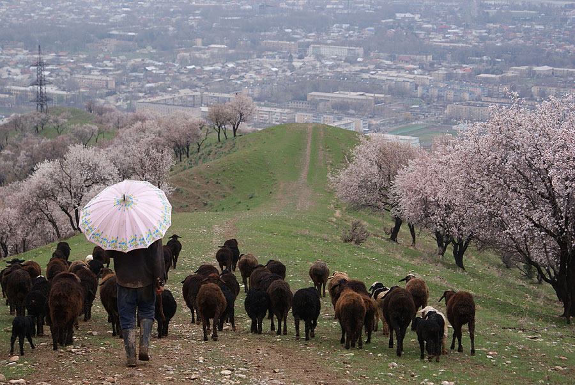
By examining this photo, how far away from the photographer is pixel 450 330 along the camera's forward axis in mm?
15922

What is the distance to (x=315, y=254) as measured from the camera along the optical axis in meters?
27.3

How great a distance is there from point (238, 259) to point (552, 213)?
11.5 m

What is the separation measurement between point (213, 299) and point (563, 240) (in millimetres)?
13836

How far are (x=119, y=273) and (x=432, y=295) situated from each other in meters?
14.4

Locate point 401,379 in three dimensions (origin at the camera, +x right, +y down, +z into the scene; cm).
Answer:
(226, 371, 1143)

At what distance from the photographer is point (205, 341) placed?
13156 mm

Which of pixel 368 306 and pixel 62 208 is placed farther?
pixel 62 208

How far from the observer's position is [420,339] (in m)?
12.9

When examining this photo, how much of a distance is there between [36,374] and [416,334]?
370 inches

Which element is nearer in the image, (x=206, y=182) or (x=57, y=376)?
(x=57, y=376)

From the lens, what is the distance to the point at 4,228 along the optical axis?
159ft

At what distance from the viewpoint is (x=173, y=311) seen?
13.6m

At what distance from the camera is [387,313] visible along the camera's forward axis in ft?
44.3

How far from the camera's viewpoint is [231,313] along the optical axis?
14469 millimetres

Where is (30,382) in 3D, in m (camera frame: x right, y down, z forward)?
(-4.36, 3.23, 9.80)

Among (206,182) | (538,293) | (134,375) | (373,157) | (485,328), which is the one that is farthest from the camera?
(206,182)

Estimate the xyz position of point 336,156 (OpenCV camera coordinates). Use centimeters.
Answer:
(593, -438, 6994)

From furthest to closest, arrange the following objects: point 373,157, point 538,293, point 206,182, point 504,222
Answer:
point 206,182 → point 373,157 → point 538,293 → point 504,222

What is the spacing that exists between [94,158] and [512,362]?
146ft

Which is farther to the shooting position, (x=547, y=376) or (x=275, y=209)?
(x=275, y=209)

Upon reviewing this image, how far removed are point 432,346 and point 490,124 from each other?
1375cm

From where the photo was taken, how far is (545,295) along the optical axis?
28.8m
